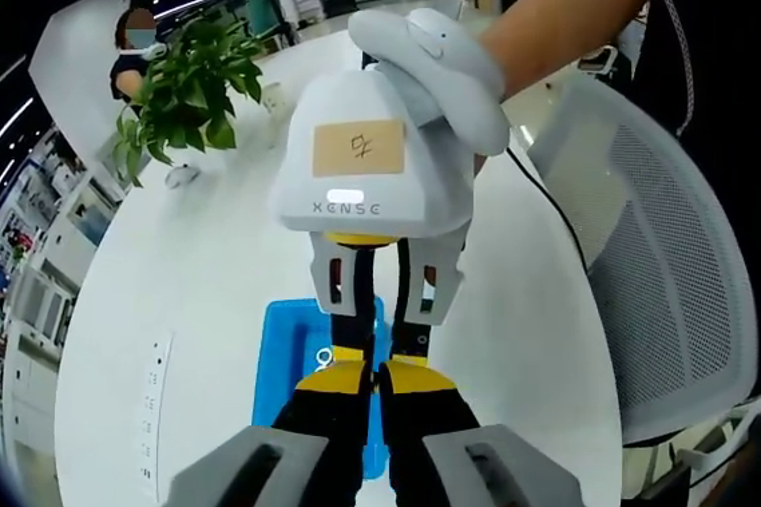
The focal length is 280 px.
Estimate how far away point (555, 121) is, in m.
0.328
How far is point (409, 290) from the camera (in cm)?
15.0
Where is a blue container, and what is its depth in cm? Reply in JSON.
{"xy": [297, 329], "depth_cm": 30.0}
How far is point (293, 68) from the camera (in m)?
0.979
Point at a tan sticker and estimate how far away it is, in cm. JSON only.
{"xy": [355, 146], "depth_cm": 7.3}
